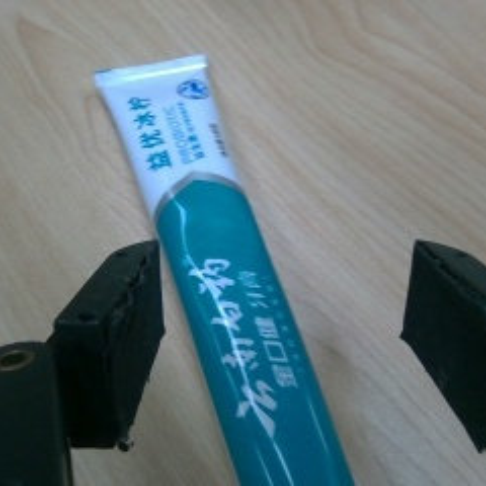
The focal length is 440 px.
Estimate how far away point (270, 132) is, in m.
0.181
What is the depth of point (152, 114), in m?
0.166
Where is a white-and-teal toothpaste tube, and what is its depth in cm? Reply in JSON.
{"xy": [260, 373], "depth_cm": 12.3}
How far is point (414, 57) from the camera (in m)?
0.196
